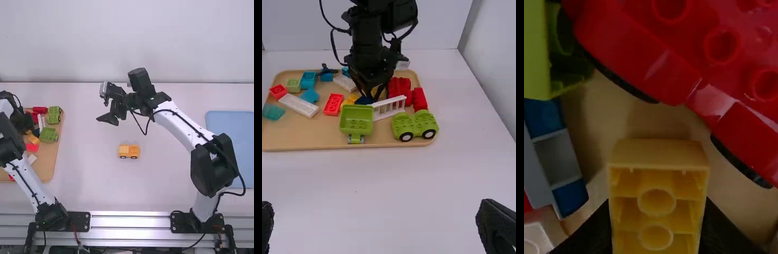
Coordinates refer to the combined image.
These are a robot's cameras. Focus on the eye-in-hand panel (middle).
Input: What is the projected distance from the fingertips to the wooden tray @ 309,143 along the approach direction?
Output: 314 mm in the pointing direction.
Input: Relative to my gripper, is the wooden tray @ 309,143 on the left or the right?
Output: Left.
